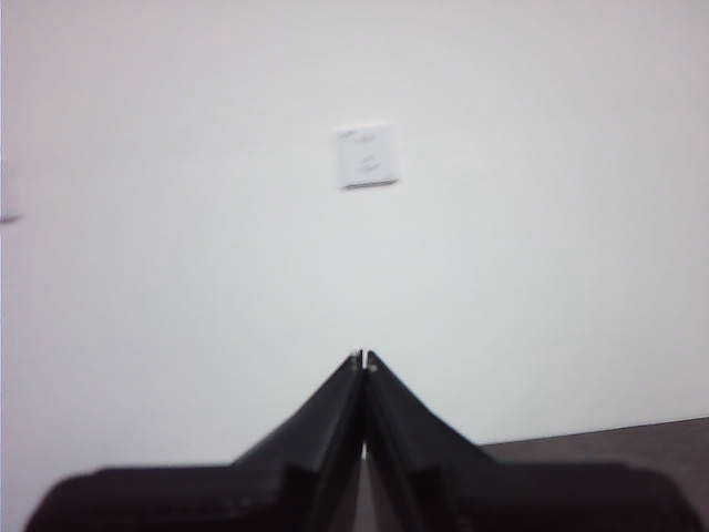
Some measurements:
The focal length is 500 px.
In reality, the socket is 9.9cm wide.
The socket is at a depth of 84.3cm.
